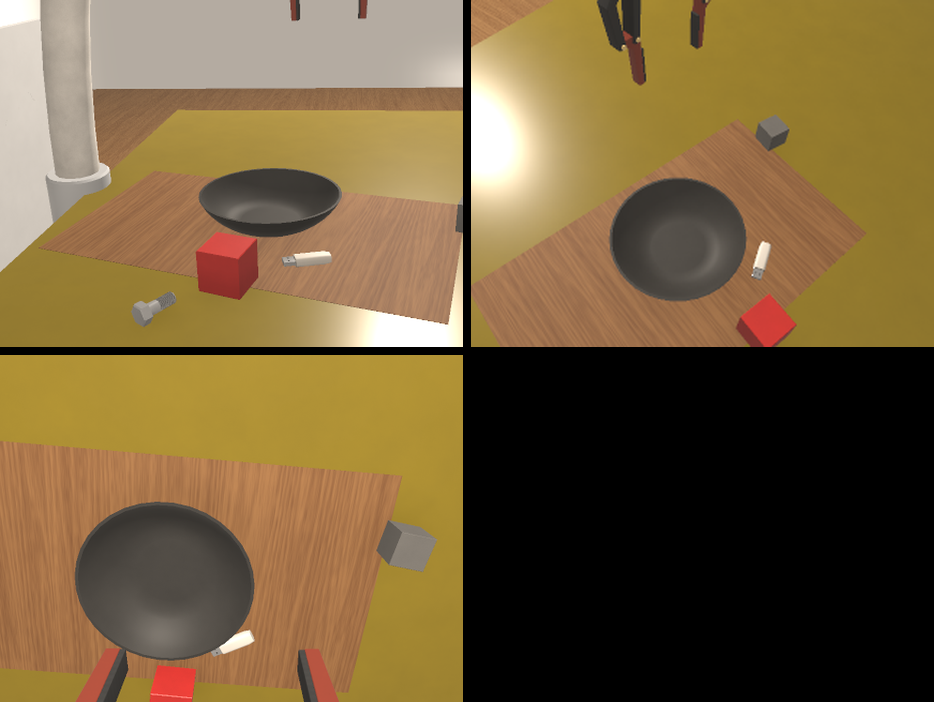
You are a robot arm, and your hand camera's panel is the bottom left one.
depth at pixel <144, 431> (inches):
13
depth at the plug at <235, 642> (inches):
16
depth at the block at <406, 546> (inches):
13
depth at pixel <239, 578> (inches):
14
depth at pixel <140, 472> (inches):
14
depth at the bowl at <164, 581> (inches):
15
